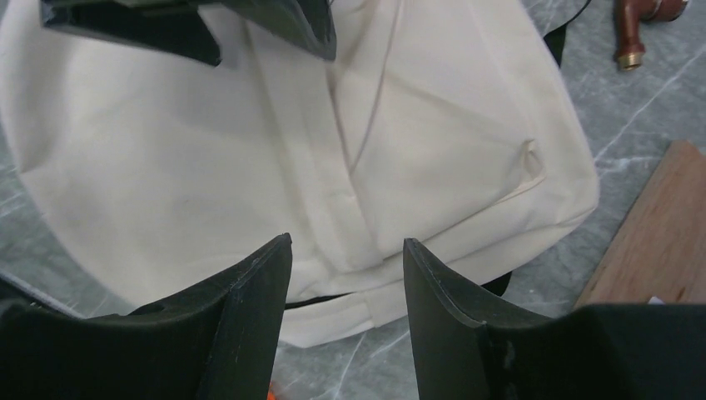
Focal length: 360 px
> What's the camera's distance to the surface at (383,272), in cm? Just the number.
26
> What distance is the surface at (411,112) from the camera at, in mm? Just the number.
242
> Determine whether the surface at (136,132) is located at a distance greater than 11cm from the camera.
Yes.
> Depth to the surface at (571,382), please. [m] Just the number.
0.04
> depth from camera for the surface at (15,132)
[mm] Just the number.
227
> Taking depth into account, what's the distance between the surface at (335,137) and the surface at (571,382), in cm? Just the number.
21
